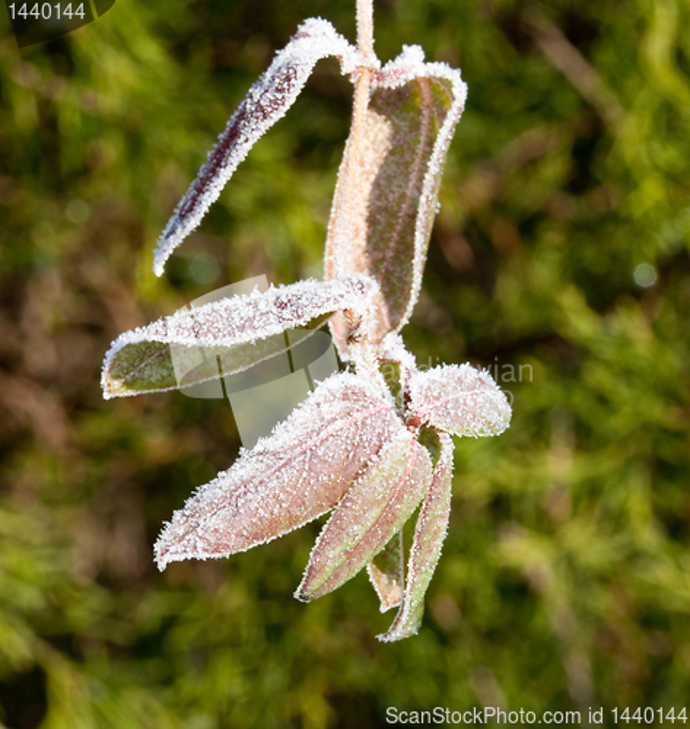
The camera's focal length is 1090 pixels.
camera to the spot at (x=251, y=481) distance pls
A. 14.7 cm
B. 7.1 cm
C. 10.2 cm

A

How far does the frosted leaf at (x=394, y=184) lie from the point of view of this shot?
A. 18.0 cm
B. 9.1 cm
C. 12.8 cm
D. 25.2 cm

A

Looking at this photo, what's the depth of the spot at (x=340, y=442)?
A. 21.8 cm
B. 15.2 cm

B

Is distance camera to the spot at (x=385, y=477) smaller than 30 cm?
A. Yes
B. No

A

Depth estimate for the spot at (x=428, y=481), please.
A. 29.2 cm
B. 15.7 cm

B

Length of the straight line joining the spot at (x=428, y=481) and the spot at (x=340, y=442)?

1.5 cm

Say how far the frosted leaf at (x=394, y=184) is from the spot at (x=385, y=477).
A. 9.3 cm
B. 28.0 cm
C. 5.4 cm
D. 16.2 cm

C

